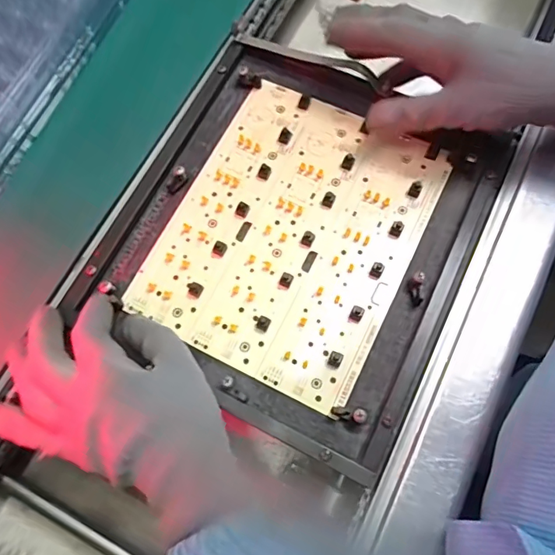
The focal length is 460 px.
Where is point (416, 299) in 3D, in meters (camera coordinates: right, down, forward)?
(0.095, 0.015, 0.317)

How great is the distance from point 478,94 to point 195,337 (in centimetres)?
24.0

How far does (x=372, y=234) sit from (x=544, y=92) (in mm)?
132

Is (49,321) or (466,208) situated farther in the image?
(466,208)

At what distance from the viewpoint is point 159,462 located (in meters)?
0.249

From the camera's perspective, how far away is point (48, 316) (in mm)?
295

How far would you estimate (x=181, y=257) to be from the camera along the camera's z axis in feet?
1.081

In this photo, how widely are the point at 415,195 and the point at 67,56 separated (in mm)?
287

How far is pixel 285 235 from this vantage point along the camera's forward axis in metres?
0.334

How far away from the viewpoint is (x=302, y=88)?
377 mm

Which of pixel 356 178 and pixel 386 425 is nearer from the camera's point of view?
pixel 386 425

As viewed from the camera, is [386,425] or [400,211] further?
[400,211]

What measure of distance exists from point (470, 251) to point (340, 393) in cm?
13.4

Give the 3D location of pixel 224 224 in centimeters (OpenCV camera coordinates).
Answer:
(-4.0, -3.9, 34.0)

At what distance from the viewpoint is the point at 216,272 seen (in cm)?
32.7

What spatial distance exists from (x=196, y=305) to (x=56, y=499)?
19.3 cm

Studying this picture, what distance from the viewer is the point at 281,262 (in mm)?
330

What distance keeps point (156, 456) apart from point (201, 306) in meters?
0.105

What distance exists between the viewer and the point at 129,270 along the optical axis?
0.329m

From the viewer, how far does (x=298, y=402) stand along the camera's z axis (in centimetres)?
29.9

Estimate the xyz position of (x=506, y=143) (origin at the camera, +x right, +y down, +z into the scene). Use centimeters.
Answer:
(17.4, -10.2, 36.1)
